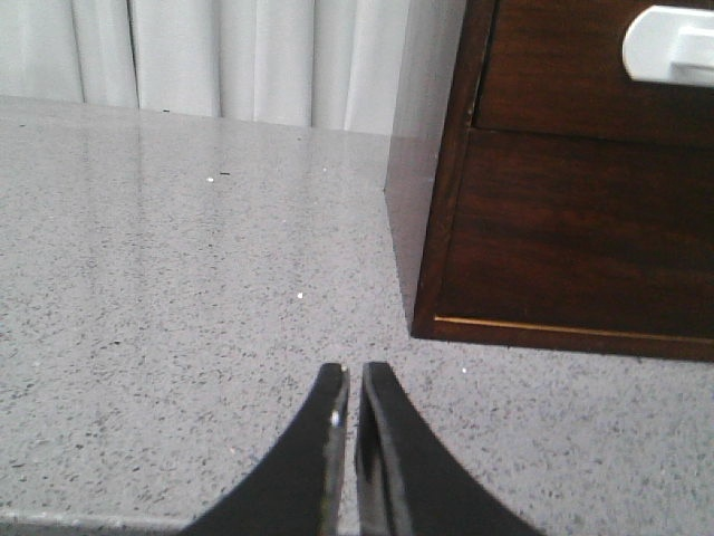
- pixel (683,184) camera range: 0.265 m.
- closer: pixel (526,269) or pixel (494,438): Pixel (494,438).
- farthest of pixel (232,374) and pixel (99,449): Pixel (232,374).
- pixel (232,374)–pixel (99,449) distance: 0.065 m.
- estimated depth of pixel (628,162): 0.262 m.
